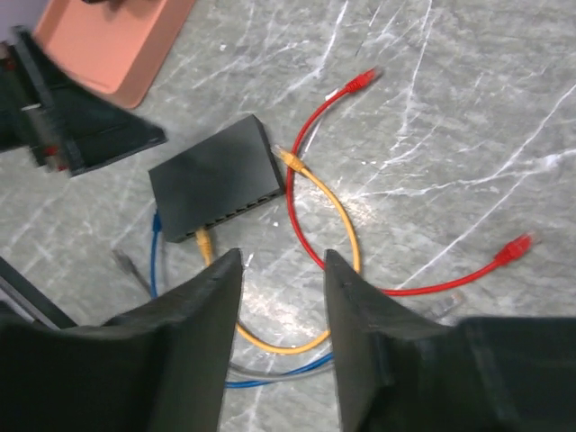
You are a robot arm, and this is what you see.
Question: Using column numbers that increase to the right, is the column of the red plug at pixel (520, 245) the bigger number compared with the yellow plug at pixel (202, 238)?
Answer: yes

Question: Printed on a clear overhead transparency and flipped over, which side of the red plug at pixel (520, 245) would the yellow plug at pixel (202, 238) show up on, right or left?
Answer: right

